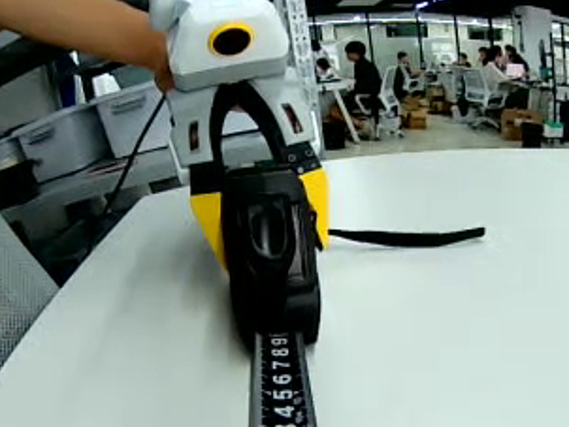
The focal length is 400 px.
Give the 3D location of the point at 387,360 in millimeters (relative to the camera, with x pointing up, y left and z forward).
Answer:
(-70, -50, 179)

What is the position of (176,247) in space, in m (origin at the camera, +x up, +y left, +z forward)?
(-0.029, 0.101, 0.364)

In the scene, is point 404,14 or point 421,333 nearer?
point 421,333

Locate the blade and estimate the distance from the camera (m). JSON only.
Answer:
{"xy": [281, 403], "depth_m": 0.139}

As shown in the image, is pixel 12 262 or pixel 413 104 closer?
pixel 12 262

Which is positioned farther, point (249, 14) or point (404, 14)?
point (404, 14)

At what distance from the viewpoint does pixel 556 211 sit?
32.4 cm

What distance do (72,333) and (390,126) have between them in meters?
4.55

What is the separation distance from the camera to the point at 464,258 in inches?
10.33

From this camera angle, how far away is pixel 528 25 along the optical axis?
478.7 cm

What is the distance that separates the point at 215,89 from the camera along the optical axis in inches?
10.32

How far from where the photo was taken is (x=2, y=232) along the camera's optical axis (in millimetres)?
304

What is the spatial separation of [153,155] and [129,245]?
0.85 meters

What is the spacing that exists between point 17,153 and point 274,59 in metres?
1.42

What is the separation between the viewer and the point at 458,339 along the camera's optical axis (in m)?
0.18

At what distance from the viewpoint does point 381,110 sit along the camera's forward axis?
14.450ft

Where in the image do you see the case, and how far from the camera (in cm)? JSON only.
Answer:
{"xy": [274, 253], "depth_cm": 18.4}

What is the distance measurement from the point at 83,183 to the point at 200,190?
38.82 inches

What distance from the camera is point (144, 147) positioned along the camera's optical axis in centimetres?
124.9
